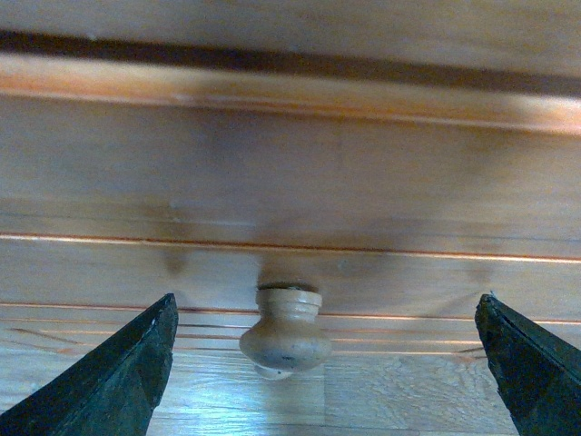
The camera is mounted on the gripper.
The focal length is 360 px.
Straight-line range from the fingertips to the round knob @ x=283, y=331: 14 mm.
